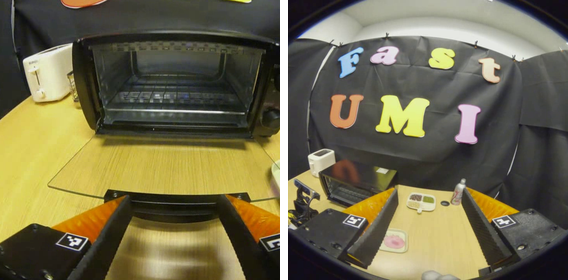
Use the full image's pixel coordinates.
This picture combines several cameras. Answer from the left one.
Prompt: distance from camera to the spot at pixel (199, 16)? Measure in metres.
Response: 0.476 metres

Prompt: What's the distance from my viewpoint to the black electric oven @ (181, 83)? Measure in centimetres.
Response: 38.3 centimetres

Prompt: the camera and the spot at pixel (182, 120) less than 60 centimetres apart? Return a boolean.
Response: true

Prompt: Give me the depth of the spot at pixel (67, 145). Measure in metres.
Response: 0.329 metres

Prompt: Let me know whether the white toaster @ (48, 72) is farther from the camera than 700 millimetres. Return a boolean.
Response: false

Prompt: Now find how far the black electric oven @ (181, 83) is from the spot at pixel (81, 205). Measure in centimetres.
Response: 34.7 centimetres

